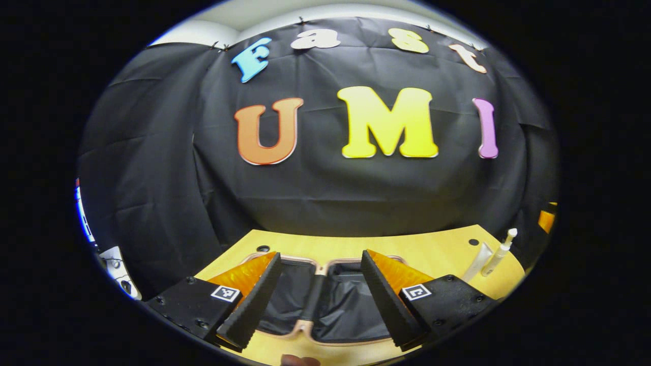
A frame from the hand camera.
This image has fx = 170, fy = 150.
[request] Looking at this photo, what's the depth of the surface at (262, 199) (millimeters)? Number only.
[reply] 625
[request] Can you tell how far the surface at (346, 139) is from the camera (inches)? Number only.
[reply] 20.6
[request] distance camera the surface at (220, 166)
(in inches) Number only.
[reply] 23.8
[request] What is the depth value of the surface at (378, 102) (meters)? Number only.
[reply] 0.464
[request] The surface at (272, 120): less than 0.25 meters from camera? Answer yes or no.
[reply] no
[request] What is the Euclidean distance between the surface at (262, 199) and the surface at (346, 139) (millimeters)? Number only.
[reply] 416
